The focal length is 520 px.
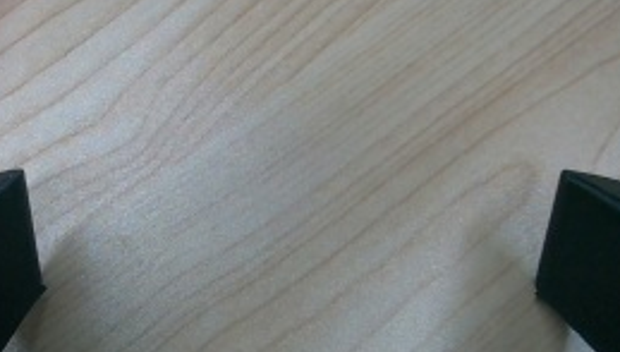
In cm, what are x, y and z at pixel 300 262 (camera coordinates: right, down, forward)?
(-0.2, 1.6, 9.9)

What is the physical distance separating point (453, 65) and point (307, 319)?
0.218 ft

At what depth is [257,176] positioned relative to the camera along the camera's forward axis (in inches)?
4.15

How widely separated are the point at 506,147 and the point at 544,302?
0.033 metres

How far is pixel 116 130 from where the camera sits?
0.348 ft

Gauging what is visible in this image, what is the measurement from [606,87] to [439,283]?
0.062 metres

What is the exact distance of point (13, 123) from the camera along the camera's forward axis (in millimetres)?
104

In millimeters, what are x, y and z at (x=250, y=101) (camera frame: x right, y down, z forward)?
(-13, -16, 113)

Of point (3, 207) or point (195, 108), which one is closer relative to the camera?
point (3, 207)

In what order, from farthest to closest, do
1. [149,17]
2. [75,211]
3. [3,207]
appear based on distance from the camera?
[149,17], [75,211], [3,207]

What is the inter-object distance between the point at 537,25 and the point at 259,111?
0.229 feet

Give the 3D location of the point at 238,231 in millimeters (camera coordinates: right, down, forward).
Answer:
(-14, 11, 100)

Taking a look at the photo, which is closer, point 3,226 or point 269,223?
point 3,226

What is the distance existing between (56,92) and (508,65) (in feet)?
0.333

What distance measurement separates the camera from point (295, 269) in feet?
0.322

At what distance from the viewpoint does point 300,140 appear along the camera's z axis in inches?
4.33

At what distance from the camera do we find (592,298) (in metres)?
0.079

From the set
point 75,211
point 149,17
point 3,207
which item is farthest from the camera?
point 149,17

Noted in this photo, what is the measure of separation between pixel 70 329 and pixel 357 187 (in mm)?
61

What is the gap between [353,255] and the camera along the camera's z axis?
101 mm

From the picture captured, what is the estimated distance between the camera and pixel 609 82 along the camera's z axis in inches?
4.92

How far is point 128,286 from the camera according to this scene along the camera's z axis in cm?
9.3
